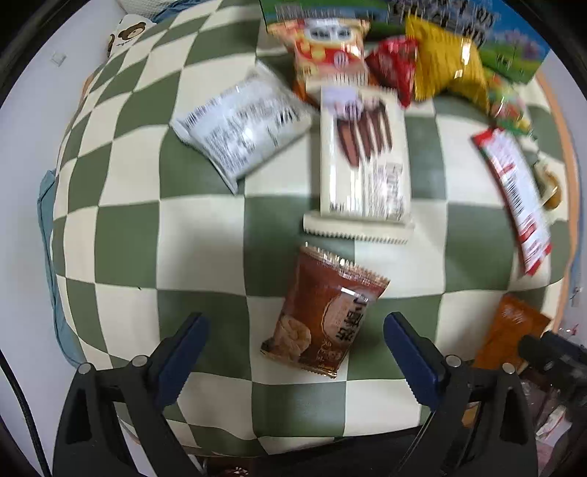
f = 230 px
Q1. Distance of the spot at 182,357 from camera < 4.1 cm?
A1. No

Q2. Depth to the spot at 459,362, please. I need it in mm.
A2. 61 mm

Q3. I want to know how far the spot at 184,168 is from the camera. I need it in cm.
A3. 14.7 cm

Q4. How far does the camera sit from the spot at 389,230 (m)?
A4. 0.129 m

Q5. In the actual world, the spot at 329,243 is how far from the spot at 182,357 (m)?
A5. 0.106 m

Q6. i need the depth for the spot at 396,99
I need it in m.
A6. 0.119 m

